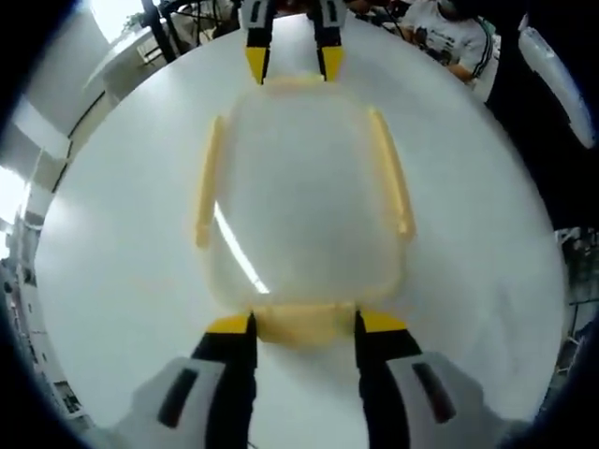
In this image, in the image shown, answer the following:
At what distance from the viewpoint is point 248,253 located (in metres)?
0.140

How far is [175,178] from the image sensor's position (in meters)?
0.157

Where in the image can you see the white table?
(112, 281)

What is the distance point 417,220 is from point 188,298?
0.652 ft

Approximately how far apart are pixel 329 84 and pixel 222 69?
0.158 metres

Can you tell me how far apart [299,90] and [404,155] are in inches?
5.13

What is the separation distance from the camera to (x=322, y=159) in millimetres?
158

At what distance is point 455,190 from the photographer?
0.497ft

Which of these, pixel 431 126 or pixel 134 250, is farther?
pixel 431 126

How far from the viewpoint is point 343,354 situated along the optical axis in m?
0.121

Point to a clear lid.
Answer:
[299,187]

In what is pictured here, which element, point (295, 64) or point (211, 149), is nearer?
point (211, 149)

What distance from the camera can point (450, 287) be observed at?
0.130m

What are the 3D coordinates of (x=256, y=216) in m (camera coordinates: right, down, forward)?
(-0.035, -0.005, 0.147)

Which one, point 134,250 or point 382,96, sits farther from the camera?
point 382,96

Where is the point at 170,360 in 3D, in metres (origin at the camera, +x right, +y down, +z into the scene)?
(-0.121, 0.126, 0.116)

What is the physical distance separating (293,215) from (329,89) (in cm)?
15.1

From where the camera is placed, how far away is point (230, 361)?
62mm

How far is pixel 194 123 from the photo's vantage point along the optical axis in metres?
0.173
